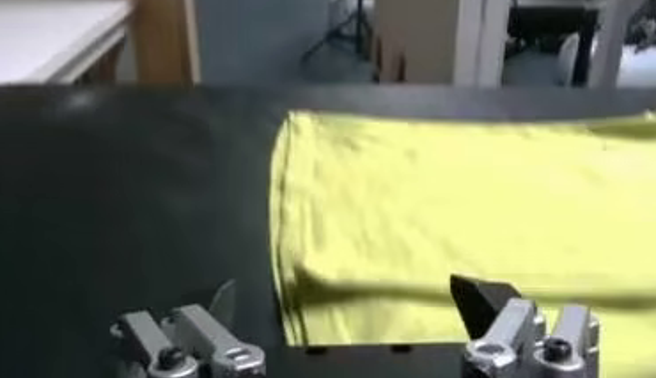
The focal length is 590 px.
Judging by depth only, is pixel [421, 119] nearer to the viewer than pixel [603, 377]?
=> nope
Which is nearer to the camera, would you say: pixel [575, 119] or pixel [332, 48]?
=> pixel [575, 119]
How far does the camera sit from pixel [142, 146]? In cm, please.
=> approximately 46.9cm
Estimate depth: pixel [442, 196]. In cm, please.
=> approximately 40.2cm
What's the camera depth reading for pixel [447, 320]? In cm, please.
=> approximately 29.2cm
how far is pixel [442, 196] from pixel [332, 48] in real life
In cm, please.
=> approximately 342.7cm
